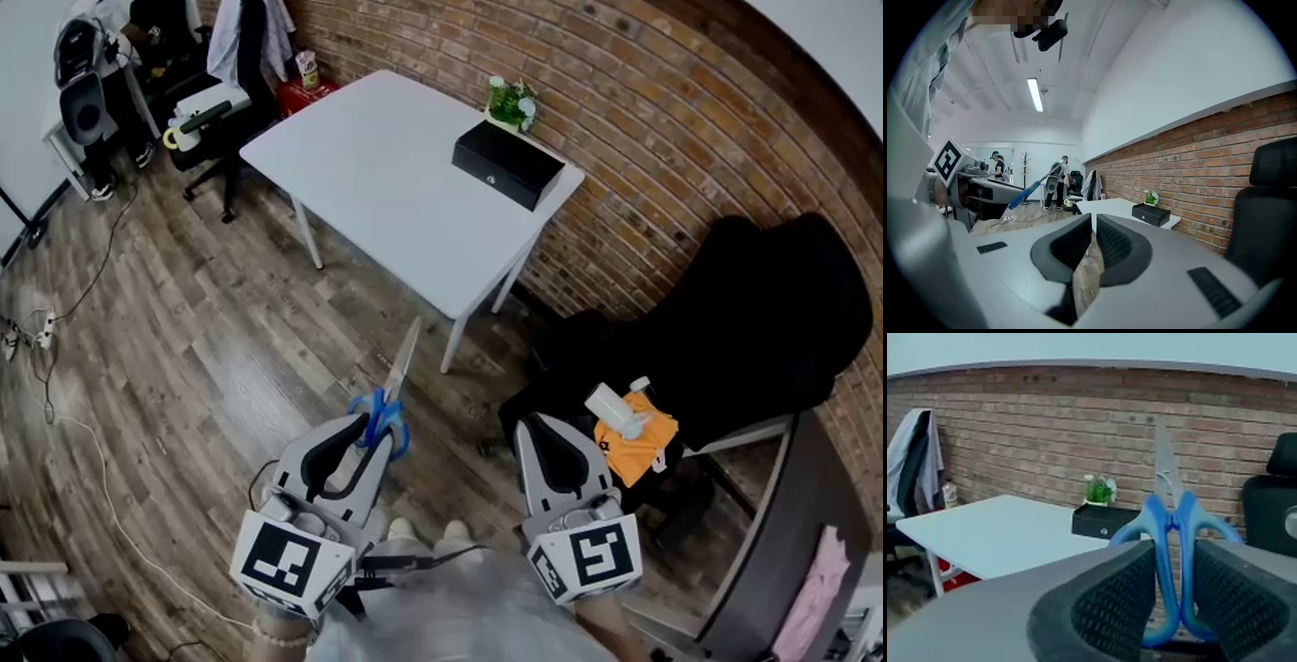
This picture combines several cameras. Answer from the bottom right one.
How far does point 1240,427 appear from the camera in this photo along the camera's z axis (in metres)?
0.76

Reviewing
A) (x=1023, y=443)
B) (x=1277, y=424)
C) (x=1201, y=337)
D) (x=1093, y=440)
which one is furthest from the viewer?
(x=1023, y=443)

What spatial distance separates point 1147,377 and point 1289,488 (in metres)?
0.81

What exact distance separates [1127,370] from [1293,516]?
1001 millimetres

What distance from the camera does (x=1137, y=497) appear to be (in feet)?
3.38

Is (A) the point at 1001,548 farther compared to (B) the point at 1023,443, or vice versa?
(B) the point at 1023,443

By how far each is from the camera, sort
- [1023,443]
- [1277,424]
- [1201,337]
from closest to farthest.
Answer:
[1201,337] → [1277,424] → [1023,443]

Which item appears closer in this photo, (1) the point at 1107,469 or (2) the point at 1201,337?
(2) the point at 1201,337

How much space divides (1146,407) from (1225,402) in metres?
0.37

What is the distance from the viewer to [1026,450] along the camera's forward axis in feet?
4.11

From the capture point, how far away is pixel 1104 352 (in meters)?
0.82

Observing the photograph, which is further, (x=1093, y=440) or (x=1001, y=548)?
(x=1093, y=440)

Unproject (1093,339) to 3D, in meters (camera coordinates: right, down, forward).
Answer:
(-0.038, -0.673, 0.827)

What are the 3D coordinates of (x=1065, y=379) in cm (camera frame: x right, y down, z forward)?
(-16.8, -59.6, 107.7)

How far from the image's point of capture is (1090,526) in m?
0.83

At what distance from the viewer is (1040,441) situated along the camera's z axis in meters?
1.20

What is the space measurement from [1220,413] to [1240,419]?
0.321ft

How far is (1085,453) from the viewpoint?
1098 mm

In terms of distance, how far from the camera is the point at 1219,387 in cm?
76.5

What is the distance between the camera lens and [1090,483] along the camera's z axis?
40.17 inches

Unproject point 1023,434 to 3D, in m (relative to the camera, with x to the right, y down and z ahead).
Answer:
(-0.392, -0.330, 1.246)

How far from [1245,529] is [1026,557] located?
868 mm

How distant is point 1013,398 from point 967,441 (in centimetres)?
47.5
